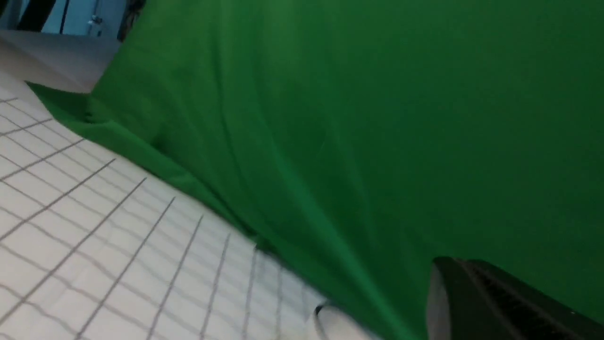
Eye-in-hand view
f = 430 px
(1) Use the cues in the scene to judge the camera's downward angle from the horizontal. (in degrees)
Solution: Approximately 10 degrees.
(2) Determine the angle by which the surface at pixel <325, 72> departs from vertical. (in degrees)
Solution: Approximately 4 degrees.
